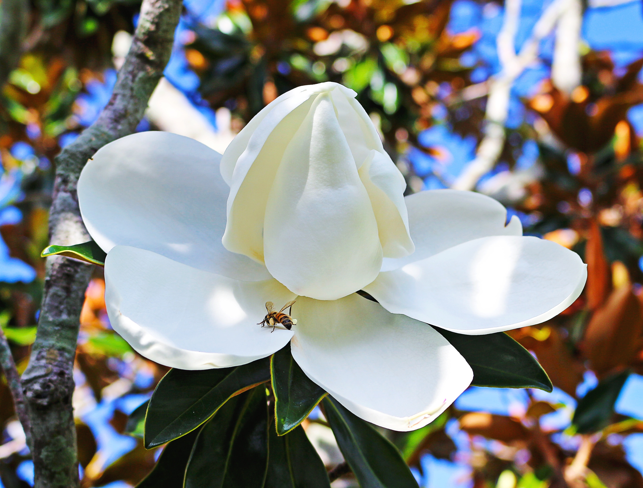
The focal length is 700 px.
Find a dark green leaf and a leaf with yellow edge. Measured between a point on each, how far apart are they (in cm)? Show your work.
Dark green leaf: at (196, 397), depth ≈ 27.0 cm
Leaf with yellow edge: at (78, 252), depth ≈ 27.3 cm
Difference across the image ≈ 7.2 cm
Depth difference = 27.3 - 27.0 = 0.3 cm
Straight-line distance = √(difference across the image² + depth difference²) = √(7.2² + 0.3²) = 7.2 cm
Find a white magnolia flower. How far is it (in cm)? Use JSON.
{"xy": [313, 257], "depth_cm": 26.9}
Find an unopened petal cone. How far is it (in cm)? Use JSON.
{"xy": [321, 213], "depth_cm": 26.6}
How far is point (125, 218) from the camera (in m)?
0.29
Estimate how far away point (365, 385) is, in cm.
26.4
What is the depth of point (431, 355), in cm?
27.6
